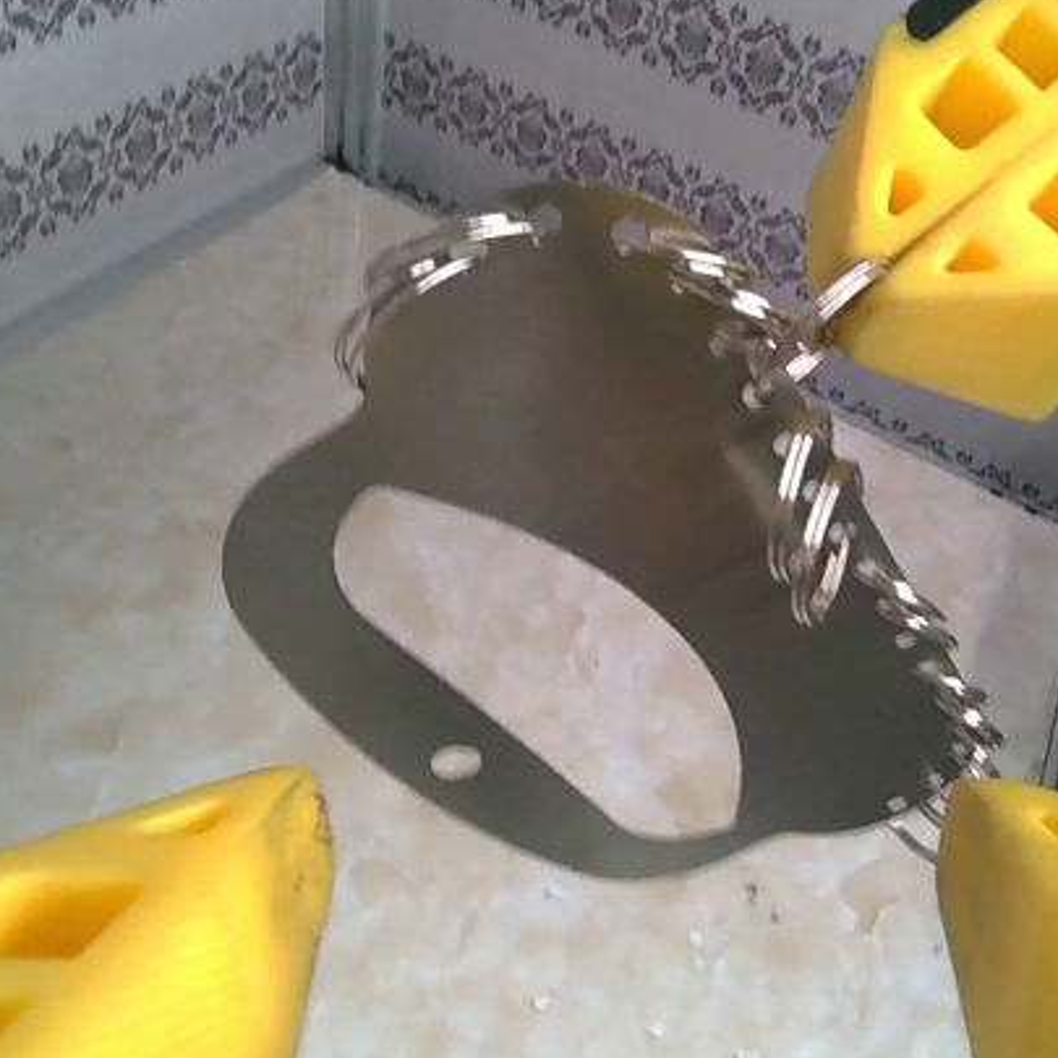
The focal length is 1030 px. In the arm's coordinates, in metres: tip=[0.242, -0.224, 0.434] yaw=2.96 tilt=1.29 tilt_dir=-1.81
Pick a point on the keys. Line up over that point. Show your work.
Keys: pixel (818, 521)
Where the gripper would land: below the image
Offset right in the image ~ 0.027 m
Offset up in the image ~ 0.052 m
Image right, in the arm's axes = (cos(yaw), sin(yaw)) = (cos(2.96), sin(2.96)) = (-0.984, 0.181)
Image up, in the arm's axes = (-sin(yaw), cos(yaw)) = (-0.181, -0.984)
Move = offset right * image right + offset up * image up = 0.027 * (-0.984, 0.181) + 0.052 * (-0.181, -0.984) = (-0.036, -0.046) m
Target = tip + move = (0.242, -0.224) + (-0.036, -0.046) = (0.206, -0.270) m
Distance to move = sqrt((-0.036)**2 + (-0.046)**2) = 0.058 m
Lined up already (within 0.02 m)? 0.058 >= 0.02, so no
